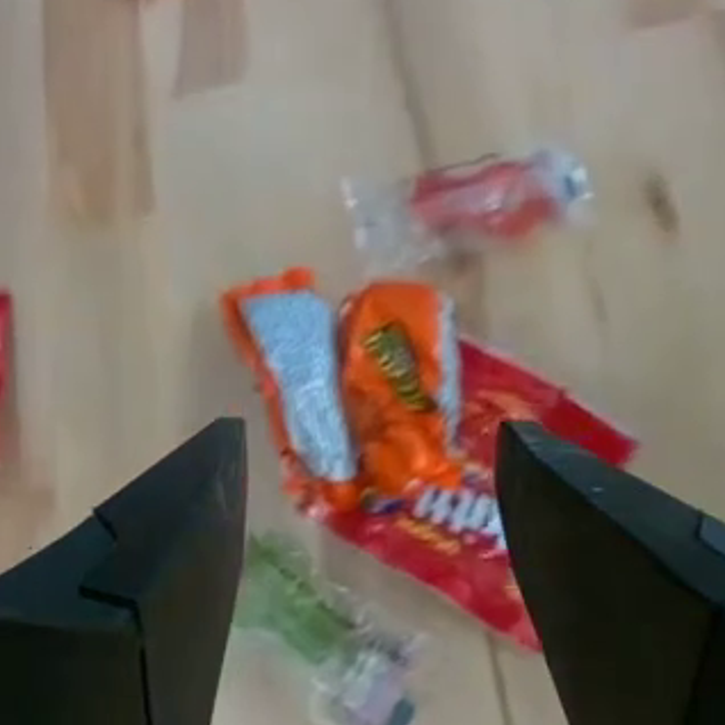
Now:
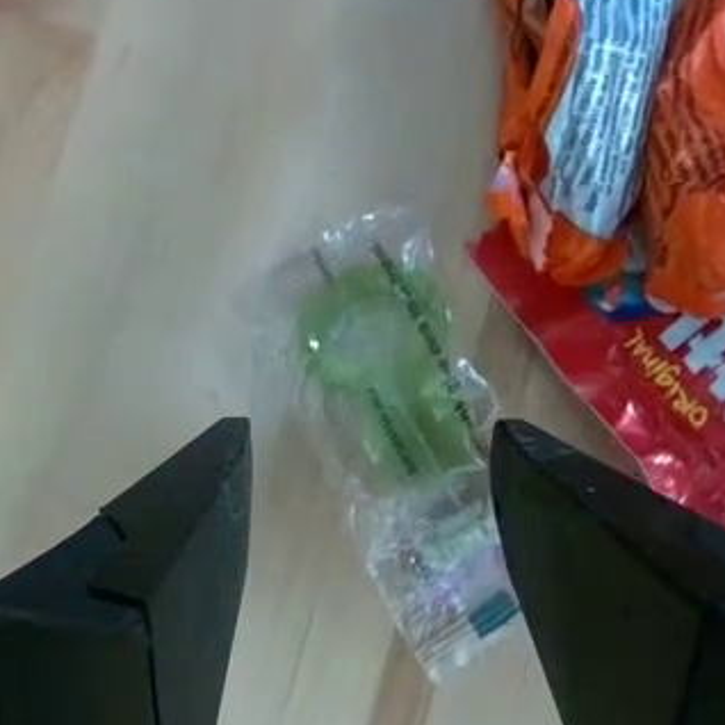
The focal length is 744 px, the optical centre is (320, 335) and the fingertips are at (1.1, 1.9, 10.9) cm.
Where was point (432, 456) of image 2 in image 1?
[319, 643]
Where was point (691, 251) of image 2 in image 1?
[381, 475]
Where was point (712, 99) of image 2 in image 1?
[367, 384]
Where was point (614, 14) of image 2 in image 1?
[300, 370]
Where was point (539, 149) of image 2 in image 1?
[292, 453]
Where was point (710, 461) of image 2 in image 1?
[471, 570]
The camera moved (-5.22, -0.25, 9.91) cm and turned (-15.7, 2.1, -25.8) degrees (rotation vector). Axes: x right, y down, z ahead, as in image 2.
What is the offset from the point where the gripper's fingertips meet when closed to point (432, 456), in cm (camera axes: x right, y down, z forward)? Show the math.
Match in image 1: (319, 643)
Lens distortion: small
Without the rotation = (319, 643) rotated by (15.7, -2.1, 25.8) degrees = (211, 396)
Parallax in x = 211 - 432 = -221 px
Pixels from centre = 211 - 320 = -109 px
Depth = (focal length * move right - pixels from centre * move ahead) / parallax = (744 * (-5.22) - (-109) * 9.91) / (-221) = (-3883.68 - (-1080.19)) / (-221) = -2803.49 / (-221) = 12.7 cm
Right of the camera = (x - centre x) * depth / focal length = (432 - 320) * 12.7 / 744 = 1.9 cm
Down from the camera = (y - centre y) * depth / focal length = (456 - 335) * 12.7 / 744 = 2.1 cm
From the fingertips = (right, down, depth) - fingertips = (1.9, 2.1, 12.7) - (1.1, 1.9, 10.9) = (0.8, 0.2, 1.8) cm
Would closing now pinch that exact spot? no
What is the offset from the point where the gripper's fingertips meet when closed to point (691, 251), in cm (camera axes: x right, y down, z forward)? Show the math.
Match in image 1: (381, 475)
Lens distortion: small
Without the rotation = (381, 475) rotated by (15.7, -2.1, 25.8) degrees = (333, 282)
Parallax in x = 333 - 691 = -358 px
Pixels from centre = 333 - 320 = 13 px
Depth = (focal length * move right - pixels from centre * move ahead) / parallax = (744 * (-5.22) - 13 * 9.91) / (-358) = (-3883.68 - 128.83) / (-358) = -4012.51 / (-358) = 11.2 cm
Right of the camera = (x - centre x) * depth / focal length = (691 - 320) * 11.2 / 744 = 5.6 cm
Down from the camera = (y - centre y) * depth / focal length = (251 - 335) * 11.2 / 744 = -1.3 cm
From the fingertips = (right, down, depth) - fingertips = (5.6, -1.3, 11.2) - (1.1, 1.9, 10.9) = (4.5, -3.2, 0.3) cm
Would closing now pinch that exact spot? no
